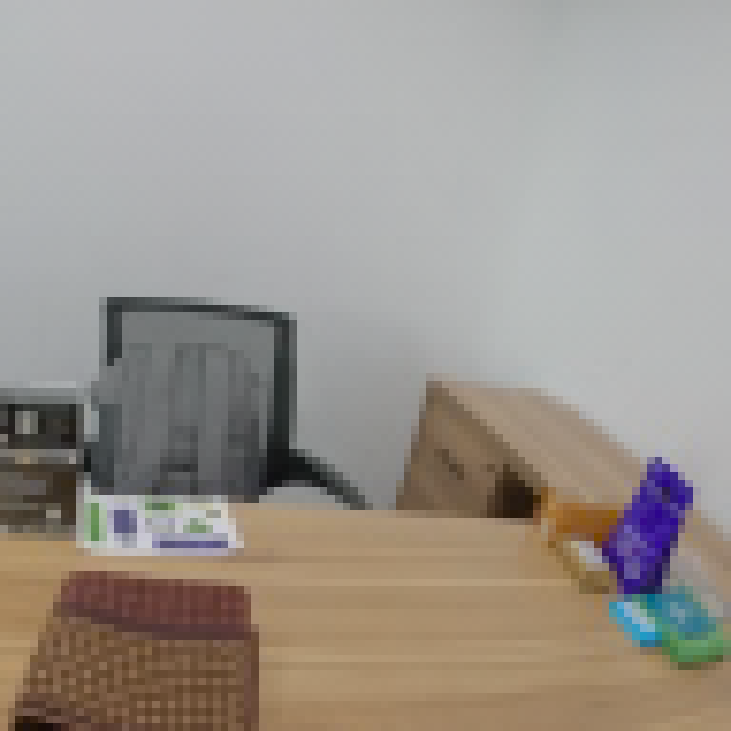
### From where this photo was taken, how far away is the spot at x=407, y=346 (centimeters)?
~215.4 cm

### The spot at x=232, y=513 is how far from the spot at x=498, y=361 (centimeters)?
~157.9 cm

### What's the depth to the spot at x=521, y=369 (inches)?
~85.0 in

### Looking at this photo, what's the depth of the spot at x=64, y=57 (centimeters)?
~152.1 cm

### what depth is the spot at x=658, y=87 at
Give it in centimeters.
~161.2 cm

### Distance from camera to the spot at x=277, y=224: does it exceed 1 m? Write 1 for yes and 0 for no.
1

